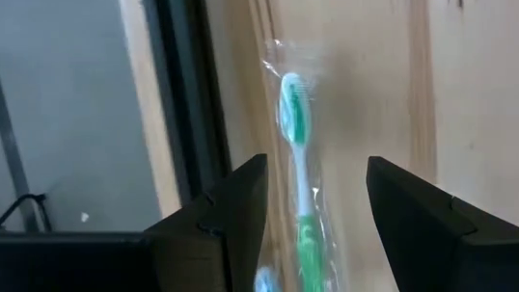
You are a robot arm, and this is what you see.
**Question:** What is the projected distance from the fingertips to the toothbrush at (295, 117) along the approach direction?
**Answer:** 1.4 inches

